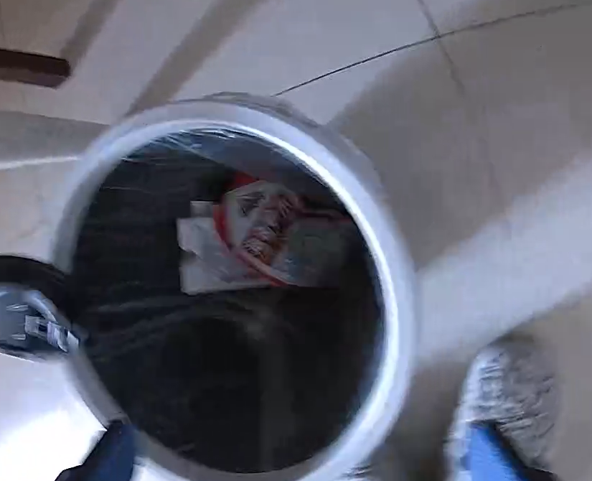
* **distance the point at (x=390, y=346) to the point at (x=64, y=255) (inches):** 7.8
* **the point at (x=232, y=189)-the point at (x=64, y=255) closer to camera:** point at (x=64, y=255)
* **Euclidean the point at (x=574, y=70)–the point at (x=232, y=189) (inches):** 13.5
